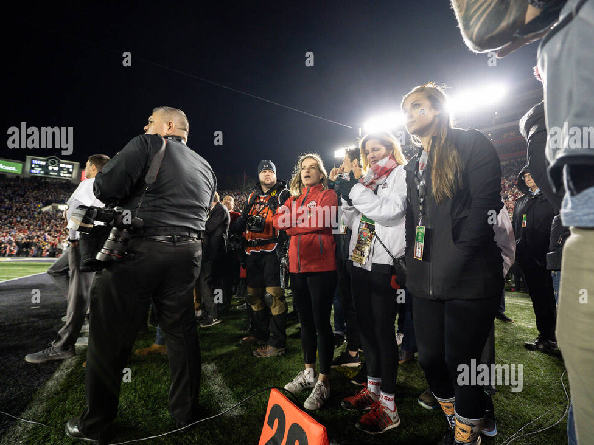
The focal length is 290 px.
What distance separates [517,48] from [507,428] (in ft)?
7.78

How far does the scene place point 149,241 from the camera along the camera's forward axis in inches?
76.5

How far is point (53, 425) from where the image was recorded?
6.54 ft

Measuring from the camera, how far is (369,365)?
2.15 meters

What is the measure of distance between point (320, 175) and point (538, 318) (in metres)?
3.25

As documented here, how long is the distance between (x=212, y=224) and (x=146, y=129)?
2215 mm

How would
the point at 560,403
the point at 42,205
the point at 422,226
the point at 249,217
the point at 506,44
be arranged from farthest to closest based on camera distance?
1. the point at 42,205
2. the point at 249,217
3. the point at 560,403
4. the point at 422,226
5. the point at 506,44

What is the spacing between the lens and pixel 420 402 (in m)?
2.25

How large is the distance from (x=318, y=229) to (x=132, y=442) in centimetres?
199

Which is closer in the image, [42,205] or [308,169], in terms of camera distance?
[308,169]

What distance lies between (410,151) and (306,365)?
545 cm

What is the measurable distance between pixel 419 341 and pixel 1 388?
3409 millimetres

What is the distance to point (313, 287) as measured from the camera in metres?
2.46

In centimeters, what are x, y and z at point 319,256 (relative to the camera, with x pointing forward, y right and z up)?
(246, 20, -29)

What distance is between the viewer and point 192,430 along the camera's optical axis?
1.95 meters

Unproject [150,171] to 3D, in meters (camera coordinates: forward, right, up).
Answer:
(2.01, -0.95, 0.33)

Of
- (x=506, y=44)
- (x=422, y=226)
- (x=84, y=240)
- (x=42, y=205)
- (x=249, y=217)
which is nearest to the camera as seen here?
(x=506, y=44)

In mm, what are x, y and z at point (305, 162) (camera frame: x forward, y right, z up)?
(2875, 94, 563)

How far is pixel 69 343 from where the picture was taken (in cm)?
319

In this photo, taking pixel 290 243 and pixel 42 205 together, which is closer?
pixel 290 243

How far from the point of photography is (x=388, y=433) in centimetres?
188

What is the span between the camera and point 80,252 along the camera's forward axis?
130 inches

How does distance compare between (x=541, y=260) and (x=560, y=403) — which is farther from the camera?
(x=541, y=260)
